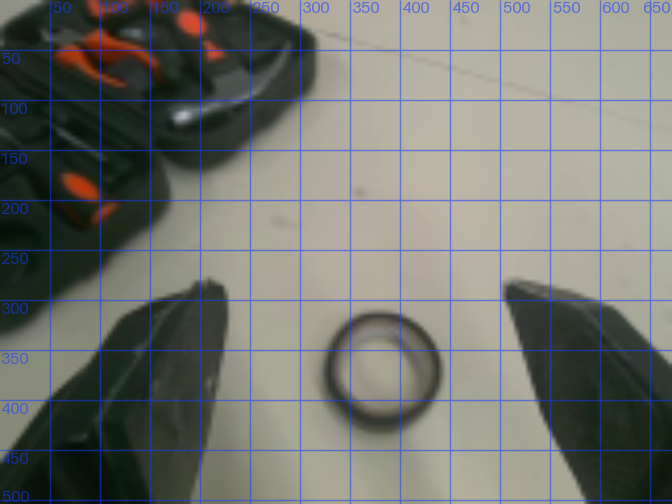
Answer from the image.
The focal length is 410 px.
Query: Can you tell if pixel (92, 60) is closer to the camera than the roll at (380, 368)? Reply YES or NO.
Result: NO.
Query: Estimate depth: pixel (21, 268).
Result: From the lens, pixel (21, 268) is about 20.9 cm away.
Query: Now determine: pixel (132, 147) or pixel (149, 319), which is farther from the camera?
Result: Checking pixel (132, 147) against pixel (149, 319), the farther from the camera turns out to be pixel (132, 147).
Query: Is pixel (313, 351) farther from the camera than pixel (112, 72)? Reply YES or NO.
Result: NO.
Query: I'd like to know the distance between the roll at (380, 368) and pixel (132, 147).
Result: The straight-line distance between the roll at (380, 368) and pixel (132, 147) is 19.6 cm.
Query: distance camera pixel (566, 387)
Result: From the viewpoint of this photo, pixel (566, 387) is 7.4 cm away.
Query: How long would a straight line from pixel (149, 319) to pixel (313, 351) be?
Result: The actual distance between pixel (149, 319) and pixel (313, 351) is close to 12.7 cm.
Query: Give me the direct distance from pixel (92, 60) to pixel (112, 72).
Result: Straight-line distance, pixel (92, 60) to pixel (112, 72): 3.0 cm.
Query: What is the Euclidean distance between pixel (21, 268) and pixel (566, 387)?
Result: The distance separating pixel (21, 268) and pixel (566, 387) is roughly 24.4 cm.
